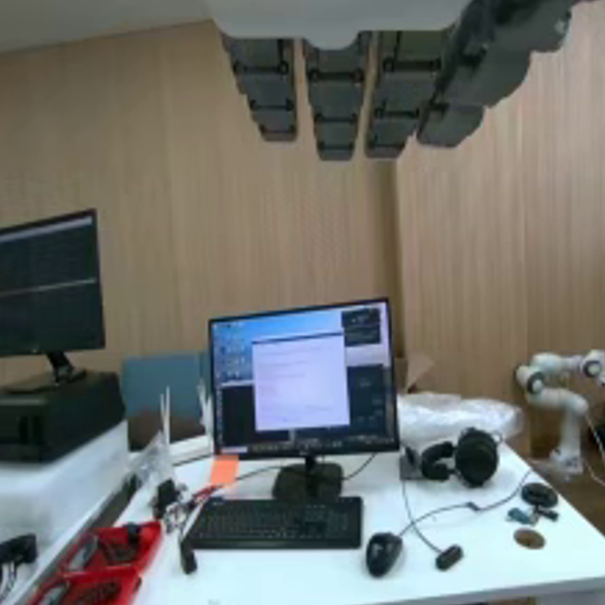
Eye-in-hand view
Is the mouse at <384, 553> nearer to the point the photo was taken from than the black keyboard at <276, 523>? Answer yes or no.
yes
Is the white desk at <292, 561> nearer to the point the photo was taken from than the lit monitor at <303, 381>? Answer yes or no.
yes
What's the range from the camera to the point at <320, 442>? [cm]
The camera is 107.8 cm from the point at <320, 442>.
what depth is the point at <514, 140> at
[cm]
About 247.7 cm.
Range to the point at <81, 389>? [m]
Roughly 1.176 m from the viewpoint.
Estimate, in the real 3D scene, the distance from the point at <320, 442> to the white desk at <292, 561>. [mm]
My estimate is 283 mm.
